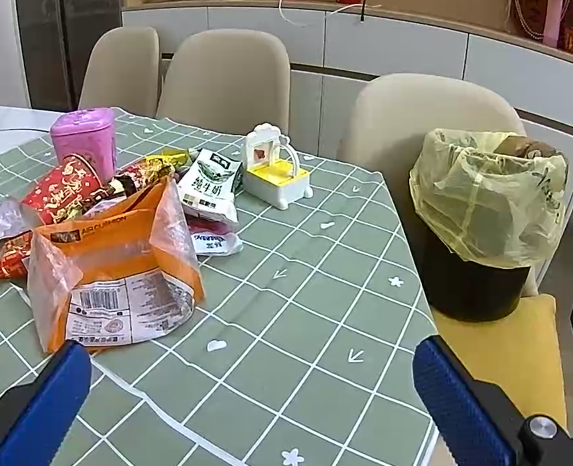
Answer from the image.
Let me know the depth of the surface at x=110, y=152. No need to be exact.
483 millimetres.
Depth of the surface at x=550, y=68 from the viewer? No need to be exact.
876 millimetres.
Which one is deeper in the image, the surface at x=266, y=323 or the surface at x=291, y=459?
The surface at x=266, y=323.
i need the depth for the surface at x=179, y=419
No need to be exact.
245 millimetres.
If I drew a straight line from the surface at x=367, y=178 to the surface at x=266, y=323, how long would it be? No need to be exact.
298 millimetres.
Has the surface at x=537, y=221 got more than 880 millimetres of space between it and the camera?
No.
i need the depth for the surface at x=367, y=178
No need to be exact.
550 millimetres.
